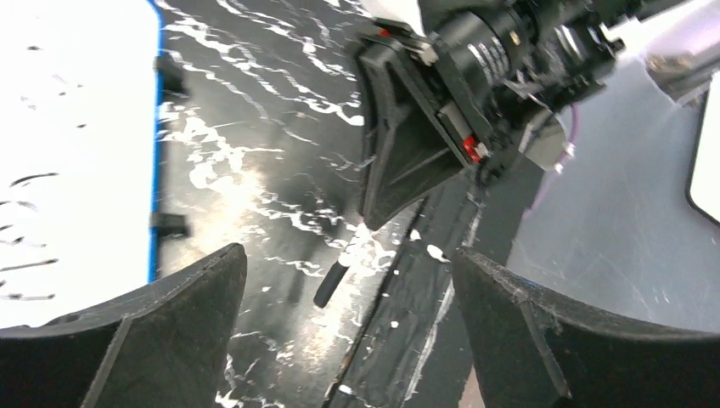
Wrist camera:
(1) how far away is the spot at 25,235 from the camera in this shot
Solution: 0.217 m.
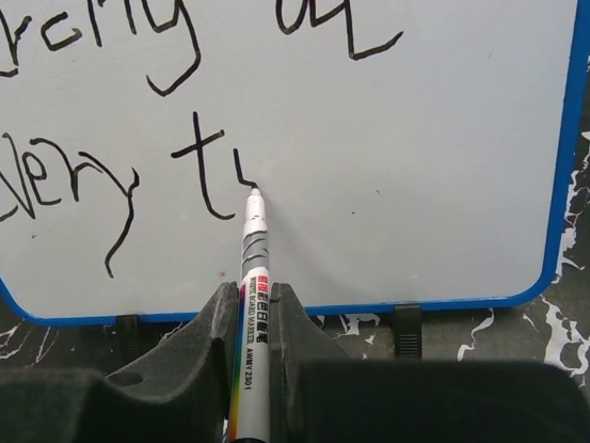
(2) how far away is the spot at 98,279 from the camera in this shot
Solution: 0.249 m.
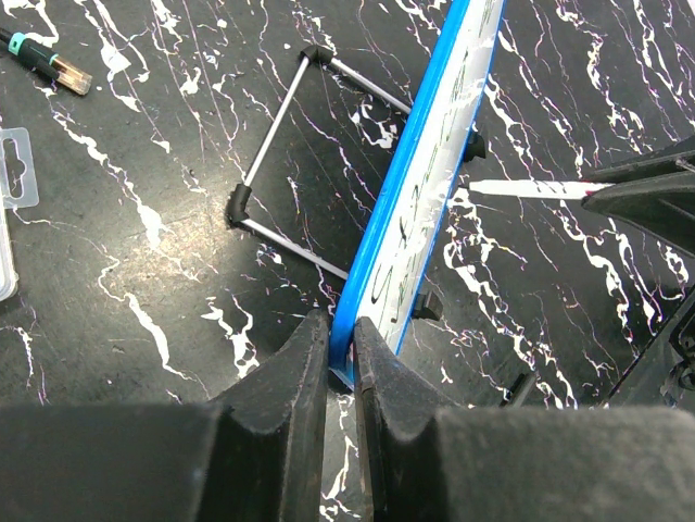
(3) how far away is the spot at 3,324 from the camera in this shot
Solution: 0.256 m.
